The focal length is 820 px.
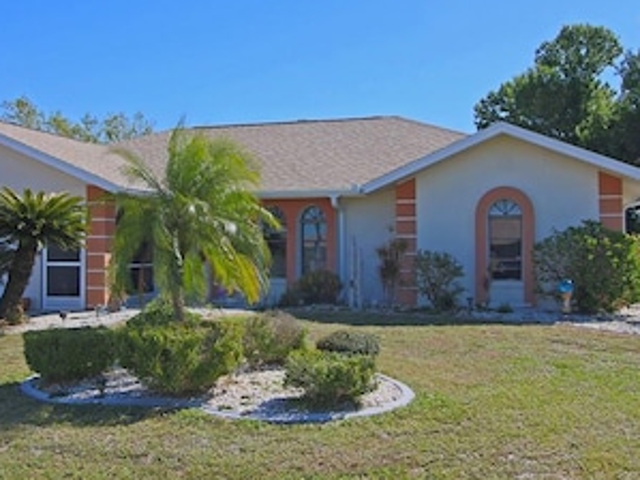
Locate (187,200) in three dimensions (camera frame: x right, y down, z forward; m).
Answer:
(-1.67, -0.50, 10.17)

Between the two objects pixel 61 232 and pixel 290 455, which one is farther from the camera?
pixel 61 232

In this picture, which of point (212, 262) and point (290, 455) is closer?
point (290, 455)

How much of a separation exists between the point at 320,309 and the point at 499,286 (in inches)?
164

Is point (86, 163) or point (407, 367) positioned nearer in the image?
point (407, 367)

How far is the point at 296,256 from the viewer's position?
21.2m

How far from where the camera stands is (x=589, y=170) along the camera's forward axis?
721 inches

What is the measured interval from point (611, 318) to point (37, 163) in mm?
13395

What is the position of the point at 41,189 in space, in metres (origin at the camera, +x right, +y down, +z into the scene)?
(-6.62, -1.20, 19.21)

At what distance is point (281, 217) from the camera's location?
2135 centimetres

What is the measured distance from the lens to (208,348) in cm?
931

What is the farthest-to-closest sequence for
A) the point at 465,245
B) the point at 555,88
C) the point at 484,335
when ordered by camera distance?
the point at 555,88, the point at 465,245, the point at 484,335

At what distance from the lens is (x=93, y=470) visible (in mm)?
6948

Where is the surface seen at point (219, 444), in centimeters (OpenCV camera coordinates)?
(-93, 189, 755)

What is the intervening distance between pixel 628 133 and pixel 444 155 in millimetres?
16215

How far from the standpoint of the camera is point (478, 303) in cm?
1881

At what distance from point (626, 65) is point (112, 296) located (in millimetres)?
27545

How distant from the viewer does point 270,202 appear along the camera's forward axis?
69.7 feet

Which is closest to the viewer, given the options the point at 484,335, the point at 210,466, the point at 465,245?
the point at 210,466

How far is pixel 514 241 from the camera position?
18.9m

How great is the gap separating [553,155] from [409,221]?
3.55 meters

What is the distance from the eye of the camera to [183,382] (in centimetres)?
913

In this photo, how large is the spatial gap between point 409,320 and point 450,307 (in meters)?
2.00
